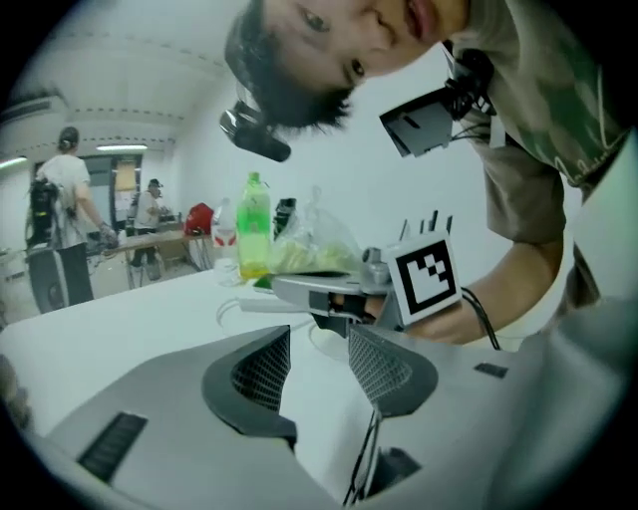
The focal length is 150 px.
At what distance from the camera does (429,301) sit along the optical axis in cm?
10.8

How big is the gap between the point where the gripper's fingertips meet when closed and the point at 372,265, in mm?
77

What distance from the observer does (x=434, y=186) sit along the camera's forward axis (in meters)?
0.44

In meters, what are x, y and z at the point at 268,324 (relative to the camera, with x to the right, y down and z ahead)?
(-0.091, 0.127, 0.255)

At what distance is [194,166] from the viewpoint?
5.109ft

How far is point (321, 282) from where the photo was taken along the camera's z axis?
15.3 cm

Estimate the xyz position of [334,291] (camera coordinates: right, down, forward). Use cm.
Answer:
(1.5, 3.4, 13.9)

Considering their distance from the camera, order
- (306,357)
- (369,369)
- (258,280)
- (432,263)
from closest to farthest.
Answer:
(369,369), (432,263), (306,357), (258,280)

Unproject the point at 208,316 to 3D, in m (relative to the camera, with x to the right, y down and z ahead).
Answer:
(-0.216, 0.121, 0.248)

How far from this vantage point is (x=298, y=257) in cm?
37.4

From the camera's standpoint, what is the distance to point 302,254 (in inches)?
14.95

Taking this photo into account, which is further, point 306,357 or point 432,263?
point 306,357

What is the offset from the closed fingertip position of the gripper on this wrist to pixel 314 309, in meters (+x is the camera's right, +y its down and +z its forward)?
(-0.012, 0.001, 0.038)

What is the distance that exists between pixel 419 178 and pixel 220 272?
0.72 meters

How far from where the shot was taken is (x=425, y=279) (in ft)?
0.36

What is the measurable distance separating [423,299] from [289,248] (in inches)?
12.24

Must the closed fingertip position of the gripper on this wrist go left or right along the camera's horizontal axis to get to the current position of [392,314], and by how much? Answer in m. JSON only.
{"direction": "right", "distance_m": 0.055}

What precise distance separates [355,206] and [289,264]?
0.42m

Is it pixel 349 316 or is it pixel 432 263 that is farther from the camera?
pixel 349 316

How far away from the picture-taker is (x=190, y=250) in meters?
2.17

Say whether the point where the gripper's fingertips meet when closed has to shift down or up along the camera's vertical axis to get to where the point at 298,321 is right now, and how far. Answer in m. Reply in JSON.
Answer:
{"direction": "down", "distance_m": 0.072}

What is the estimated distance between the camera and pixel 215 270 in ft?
1.18

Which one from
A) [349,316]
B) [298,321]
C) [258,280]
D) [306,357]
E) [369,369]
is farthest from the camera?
[258,280]

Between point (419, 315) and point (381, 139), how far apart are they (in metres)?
0.67

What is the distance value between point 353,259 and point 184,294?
441 mm

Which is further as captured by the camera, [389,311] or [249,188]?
[249,188]

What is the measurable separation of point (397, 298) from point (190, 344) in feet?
0.97
